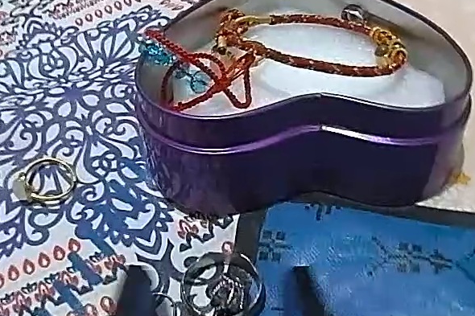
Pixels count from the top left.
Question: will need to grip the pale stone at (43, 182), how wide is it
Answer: About 2.2 cm

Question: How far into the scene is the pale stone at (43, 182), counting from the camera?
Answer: About 16.1 cm

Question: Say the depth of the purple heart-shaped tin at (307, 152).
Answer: About 13.3 cm

